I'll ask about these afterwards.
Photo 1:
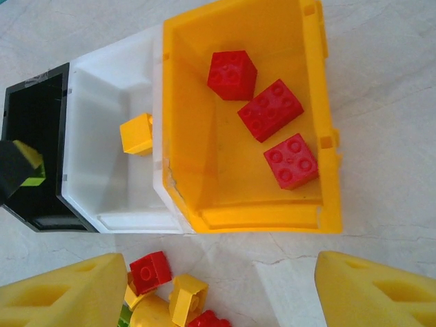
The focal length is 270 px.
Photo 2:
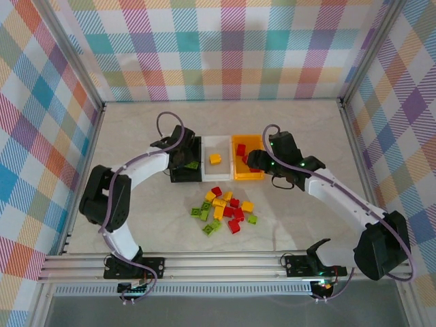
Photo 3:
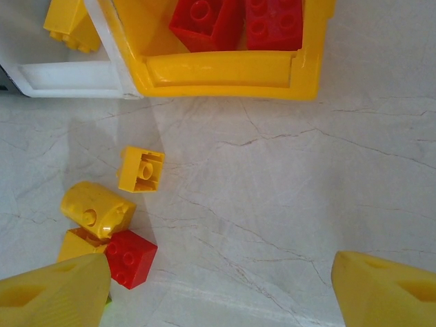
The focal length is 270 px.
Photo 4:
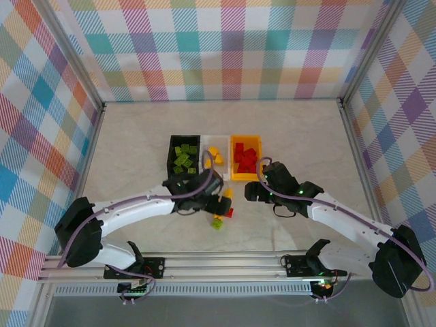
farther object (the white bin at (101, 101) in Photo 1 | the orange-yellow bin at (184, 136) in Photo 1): the white bin
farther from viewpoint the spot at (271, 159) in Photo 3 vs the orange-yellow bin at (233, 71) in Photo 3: the spot at (271, 159) in Photo 3
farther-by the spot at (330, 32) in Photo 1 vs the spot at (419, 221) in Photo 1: 4.7 centimeters
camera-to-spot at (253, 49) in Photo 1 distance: 25.4 centimeters
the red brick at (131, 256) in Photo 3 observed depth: 19.6 centimeters
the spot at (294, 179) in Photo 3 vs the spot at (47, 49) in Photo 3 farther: the spot at (47, 49) in Photo 3
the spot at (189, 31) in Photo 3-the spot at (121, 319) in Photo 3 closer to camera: the spot at (189, 31) in Photo 3
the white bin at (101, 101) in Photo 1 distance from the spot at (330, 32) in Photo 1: 24.5 centimeters
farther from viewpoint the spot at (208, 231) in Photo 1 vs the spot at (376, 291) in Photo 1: the spot at (208, 231) in Photo 1
